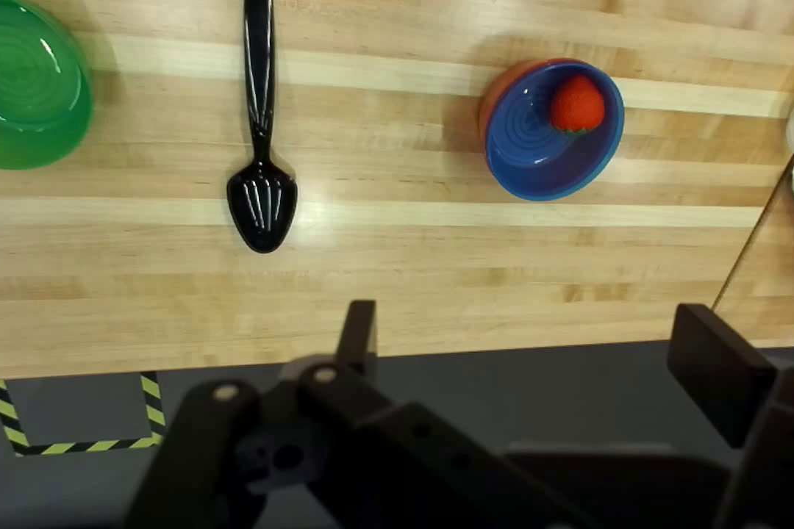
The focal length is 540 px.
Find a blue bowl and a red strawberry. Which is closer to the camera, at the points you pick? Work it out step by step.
Blue bowl: pixel (528, 150), depth ≈ 49.2 cm
Red strawberry: pixel (578, 105), depth ≈ 43.4 cm
Depths: 43.4 < 49.2
Answer: red strawberry
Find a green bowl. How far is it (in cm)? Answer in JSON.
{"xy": [18, 88], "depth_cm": 38.5}
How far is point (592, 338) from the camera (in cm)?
66.9
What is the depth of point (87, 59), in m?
0.39
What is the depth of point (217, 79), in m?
0.41
